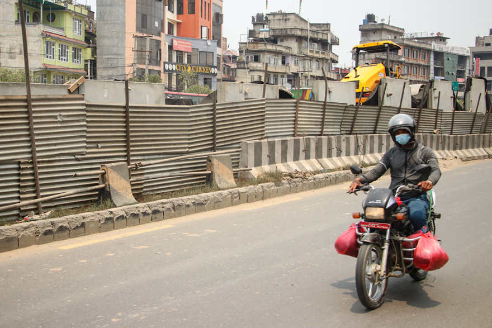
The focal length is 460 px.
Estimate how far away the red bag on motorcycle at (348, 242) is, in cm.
457.0
